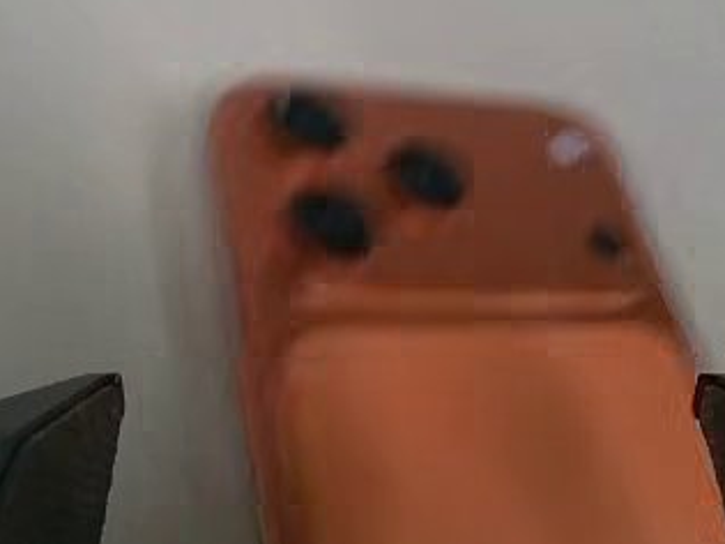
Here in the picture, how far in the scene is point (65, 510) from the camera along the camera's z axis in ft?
0.263

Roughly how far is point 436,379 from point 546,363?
20 millimetres

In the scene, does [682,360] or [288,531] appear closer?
[288,531]

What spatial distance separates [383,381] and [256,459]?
0.021 metres

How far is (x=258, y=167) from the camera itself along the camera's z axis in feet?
0.462

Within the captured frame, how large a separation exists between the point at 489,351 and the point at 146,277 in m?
0.055

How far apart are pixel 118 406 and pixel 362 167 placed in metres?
0.064

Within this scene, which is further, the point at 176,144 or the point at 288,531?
the point at 176,144

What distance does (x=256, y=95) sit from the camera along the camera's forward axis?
0.490ft

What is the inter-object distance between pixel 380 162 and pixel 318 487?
0.058 metres

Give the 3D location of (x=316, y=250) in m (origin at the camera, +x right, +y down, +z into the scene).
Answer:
(-0.007, -0.003, 0.135)

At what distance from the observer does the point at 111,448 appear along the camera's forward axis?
96 mm

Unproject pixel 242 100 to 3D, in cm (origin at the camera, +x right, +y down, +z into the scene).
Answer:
(-1.9, -2.8, 14.8)

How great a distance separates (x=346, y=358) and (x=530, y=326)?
0.108 feet

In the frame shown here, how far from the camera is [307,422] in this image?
12.0 cm

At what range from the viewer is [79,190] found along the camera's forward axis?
5.86 inches

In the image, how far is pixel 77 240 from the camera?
0.471 ft

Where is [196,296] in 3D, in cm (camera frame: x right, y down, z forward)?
(-2.7, 0.4, 14.6)

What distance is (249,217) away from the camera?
136 mm

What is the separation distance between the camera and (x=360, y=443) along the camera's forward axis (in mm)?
120
